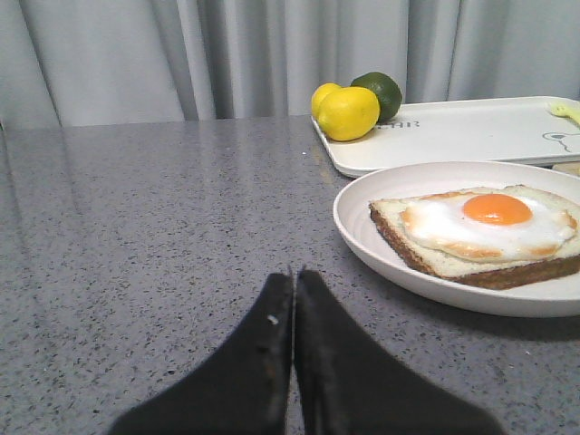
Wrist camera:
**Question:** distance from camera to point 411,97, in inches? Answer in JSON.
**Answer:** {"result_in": 28.7}

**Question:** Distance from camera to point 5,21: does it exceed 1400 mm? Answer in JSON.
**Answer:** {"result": false}

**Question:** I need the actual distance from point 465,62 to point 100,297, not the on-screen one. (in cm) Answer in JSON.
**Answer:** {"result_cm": 62.9}

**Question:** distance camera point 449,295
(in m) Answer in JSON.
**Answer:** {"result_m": 0.220}

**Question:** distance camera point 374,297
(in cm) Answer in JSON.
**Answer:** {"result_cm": 25.5}

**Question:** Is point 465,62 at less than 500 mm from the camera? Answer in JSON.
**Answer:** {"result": false}

